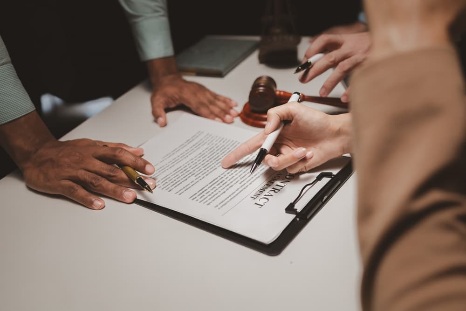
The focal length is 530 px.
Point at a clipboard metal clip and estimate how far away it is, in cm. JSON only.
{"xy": [316, 198], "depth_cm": 68.8}
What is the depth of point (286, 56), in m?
1.065
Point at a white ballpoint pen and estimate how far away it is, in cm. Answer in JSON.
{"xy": [271, 137], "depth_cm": 73.8}
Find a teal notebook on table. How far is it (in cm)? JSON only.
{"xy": [214, 56], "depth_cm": 112.3}
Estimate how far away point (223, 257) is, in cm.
64.0
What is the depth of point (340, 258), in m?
0.620
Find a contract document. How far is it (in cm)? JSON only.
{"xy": [219, 184], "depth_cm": 73.0}
